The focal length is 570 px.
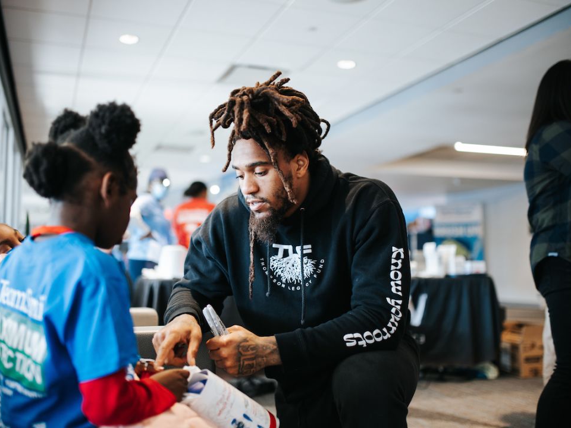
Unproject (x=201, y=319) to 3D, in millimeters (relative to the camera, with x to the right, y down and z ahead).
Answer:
(-213, 268, 1430)

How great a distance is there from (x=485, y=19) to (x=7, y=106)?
4862 millimetres

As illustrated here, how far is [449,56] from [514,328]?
236cm

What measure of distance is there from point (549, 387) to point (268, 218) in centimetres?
117

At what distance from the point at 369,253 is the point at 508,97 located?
5021 millimetres

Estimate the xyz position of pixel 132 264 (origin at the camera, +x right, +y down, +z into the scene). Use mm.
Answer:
(-1284, 423, 4716)

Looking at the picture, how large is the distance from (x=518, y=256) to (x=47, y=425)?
14.7 meters

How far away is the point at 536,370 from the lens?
13.7ft

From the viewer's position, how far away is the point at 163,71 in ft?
17.7

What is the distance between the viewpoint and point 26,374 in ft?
2.90

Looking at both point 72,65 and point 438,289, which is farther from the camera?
point 72,65

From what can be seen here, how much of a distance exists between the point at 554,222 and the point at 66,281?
1.68 meters

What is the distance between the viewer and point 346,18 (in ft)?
13.5

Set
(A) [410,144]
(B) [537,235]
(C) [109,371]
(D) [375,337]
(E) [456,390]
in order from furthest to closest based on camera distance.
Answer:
1. (A) [410,144]
2. (E) [456,390]
3. (B) [537,235]
4. (D) [375,337]
5. (C) [109,371]

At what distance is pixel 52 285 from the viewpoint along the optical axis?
0.85 meters

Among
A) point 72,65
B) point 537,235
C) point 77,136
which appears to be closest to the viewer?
point 77,136

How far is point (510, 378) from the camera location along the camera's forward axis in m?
4.09

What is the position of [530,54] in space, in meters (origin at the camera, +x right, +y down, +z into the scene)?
(1.95, -1.27, 4.59)

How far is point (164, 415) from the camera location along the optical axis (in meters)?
0.92

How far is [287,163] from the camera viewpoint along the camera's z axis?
1507 mm

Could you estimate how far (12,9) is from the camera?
3941 mm

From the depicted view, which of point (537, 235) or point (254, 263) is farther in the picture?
point (537, 235)

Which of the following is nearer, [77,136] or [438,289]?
[77,136]
